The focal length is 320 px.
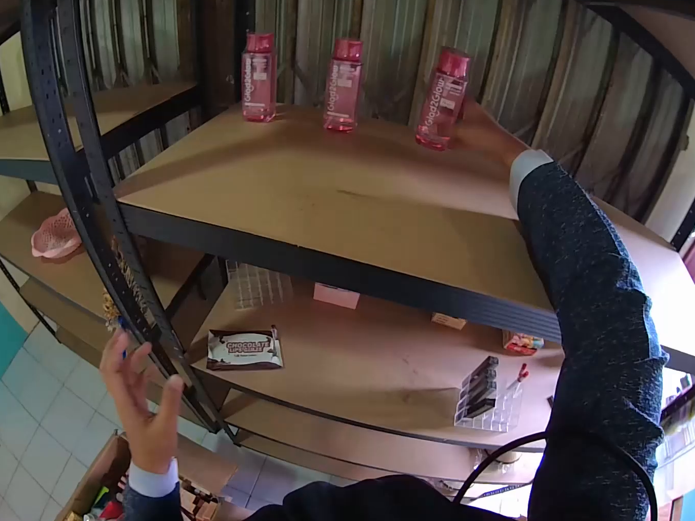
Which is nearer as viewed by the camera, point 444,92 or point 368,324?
point 444,92

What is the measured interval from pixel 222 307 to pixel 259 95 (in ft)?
1.570

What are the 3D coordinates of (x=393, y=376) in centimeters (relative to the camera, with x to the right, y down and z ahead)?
(10.4, 24.6, 64.3)

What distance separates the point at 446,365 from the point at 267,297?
1.505 feet

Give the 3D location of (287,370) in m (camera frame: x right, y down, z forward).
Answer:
(-0.119, 0.226, 0.611)

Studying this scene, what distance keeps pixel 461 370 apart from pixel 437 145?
0.506 meters

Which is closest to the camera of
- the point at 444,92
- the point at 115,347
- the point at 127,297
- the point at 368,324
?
the point at 115,347

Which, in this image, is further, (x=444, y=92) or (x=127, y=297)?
(x=127, y=297)

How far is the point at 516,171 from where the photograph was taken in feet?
1.044

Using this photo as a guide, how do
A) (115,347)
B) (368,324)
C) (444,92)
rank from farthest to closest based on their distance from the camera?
(368,324) → (444,92) → (115,347)

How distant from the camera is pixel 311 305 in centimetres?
74.0

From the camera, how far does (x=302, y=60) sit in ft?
2.239

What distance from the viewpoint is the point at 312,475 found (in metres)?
1.142

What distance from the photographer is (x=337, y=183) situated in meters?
0.379

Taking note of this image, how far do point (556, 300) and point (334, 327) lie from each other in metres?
0.512

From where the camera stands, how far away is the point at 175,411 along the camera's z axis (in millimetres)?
241

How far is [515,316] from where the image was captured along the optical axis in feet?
0.974

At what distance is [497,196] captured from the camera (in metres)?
0.418

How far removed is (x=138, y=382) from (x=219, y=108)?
59.1 centimetres

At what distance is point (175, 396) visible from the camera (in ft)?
0.809

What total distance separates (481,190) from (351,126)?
0.769 feet

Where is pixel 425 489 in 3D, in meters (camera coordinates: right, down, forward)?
(0.376, 0.976, 1.074)
